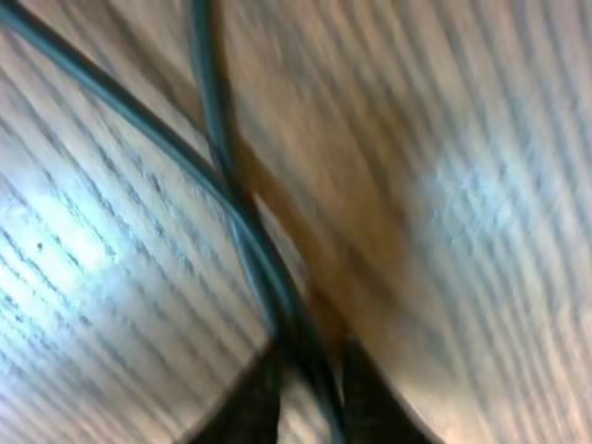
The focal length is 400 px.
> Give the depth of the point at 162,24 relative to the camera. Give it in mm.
70 mm
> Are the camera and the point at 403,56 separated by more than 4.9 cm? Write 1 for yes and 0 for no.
1
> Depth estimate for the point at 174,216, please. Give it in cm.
8.4 cm
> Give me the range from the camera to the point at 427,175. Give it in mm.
77 mm
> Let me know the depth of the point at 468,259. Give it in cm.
8.4 cm
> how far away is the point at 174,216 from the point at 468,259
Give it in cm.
6.2 cm
